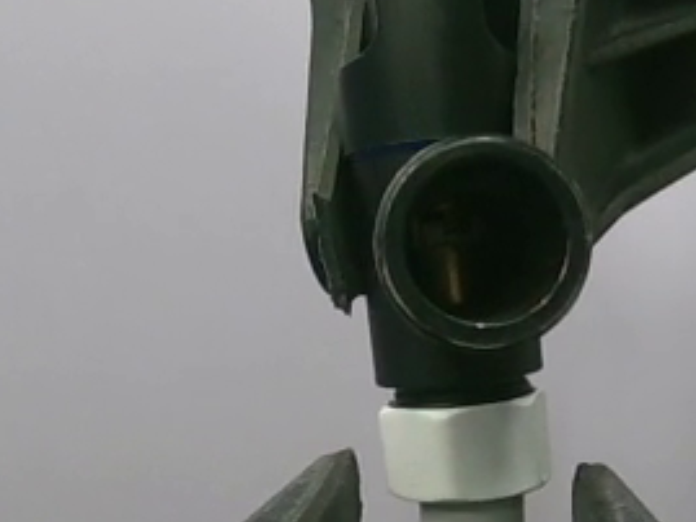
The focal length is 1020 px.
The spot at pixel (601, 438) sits 0.756 meters from the camera.
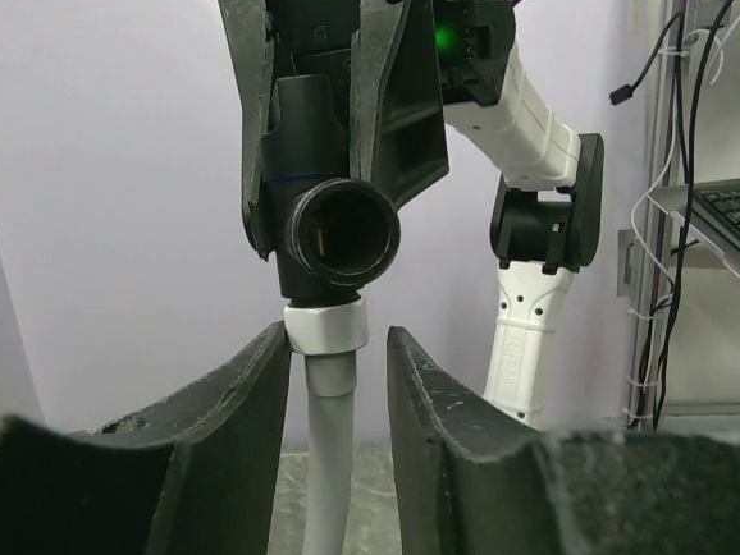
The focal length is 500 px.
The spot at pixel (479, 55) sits 0.295 meters from the camera.
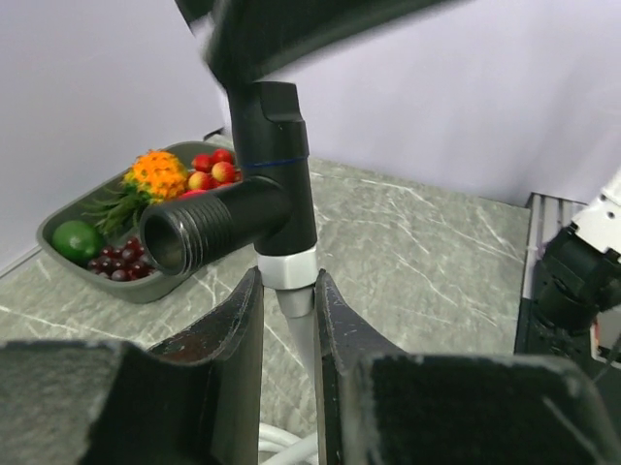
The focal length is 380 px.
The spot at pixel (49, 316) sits 0.528 meters from the camera.
